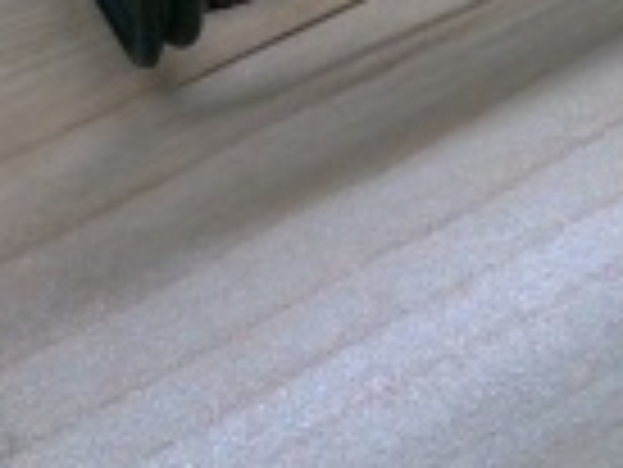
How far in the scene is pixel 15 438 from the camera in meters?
0.096

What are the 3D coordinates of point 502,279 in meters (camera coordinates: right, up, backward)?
(0.020, -0.005, -0.109)

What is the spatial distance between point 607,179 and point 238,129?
4.2 cm

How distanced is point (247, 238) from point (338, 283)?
0.036 ft

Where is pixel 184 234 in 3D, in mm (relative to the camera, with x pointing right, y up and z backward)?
(-14, 0, -108)

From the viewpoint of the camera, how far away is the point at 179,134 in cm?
11.4

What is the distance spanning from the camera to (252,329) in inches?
4.09

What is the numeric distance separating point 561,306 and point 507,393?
0.012m

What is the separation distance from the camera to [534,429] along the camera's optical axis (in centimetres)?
10.2

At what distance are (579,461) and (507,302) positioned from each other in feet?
0.058

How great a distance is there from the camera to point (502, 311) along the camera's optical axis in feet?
0.352

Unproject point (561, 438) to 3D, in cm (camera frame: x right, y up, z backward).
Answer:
(2.5, -2.0, -10.2)

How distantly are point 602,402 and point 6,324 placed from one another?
0.062 metres

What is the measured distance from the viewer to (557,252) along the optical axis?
0.111 metres

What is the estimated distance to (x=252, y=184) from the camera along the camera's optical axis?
0.112 m

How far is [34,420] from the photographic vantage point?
97 mm

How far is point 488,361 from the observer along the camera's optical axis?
0.343ft
